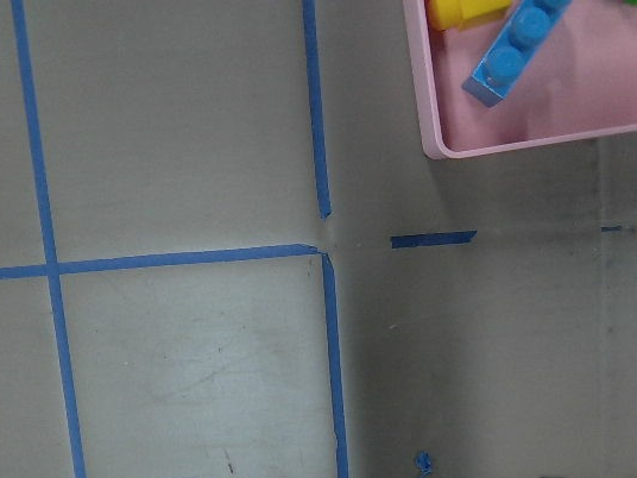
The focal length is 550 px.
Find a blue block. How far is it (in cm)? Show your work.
Position in the image: (535, 18)
Endpoints: (500, 33), (533, 56)
Size in pixels = sqrt((533 - 500)^2 + (56 - 33)^2) = 40 px
True size: about 3.0 cm
Distance from the camera = focal length * true size / size in pixels = 550 * 3.0 / 40 = 41.2 cm
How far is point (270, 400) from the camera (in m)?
0.494
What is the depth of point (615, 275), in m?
0.479
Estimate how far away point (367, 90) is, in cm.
46.0
